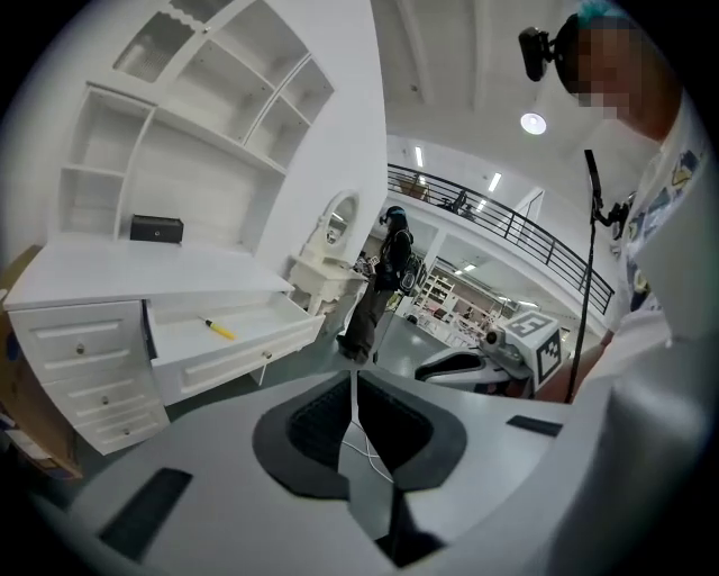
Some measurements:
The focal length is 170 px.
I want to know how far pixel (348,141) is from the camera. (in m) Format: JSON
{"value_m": 1.204}
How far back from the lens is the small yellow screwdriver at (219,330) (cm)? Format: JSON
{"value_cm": 46.2}
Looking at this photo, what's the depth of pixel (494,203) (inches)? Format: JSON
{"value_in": 124.7}
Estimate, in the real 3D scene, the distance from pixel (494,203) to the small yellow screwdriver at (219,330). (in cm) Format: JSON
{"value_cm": 511.9}
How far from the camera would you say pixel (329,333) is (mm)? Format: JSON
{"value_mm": 2013}
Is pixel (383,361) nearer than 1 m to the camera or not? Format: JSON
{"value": false}
